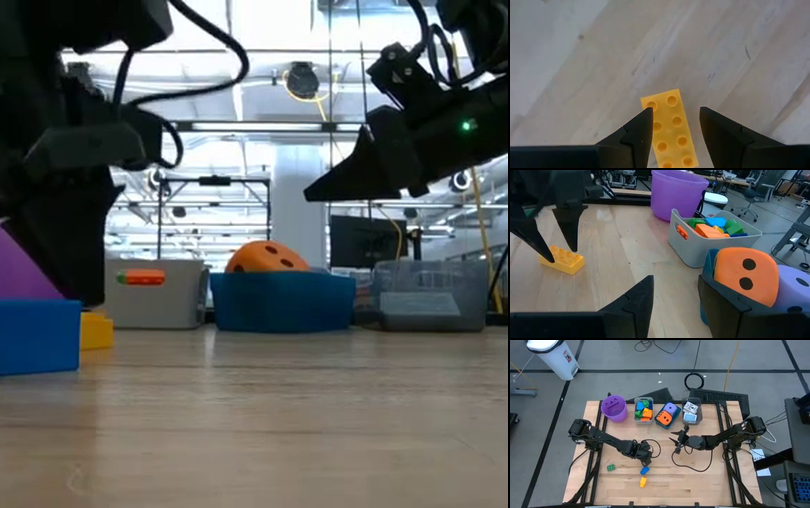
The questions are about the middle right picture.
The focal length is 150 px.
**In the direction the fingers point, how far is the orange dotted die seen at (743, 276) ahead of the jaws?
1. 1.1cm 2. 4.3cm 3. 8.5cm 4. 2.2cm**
3

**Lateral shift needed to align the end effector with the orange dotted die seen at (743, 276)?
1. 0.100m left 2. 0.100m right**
2

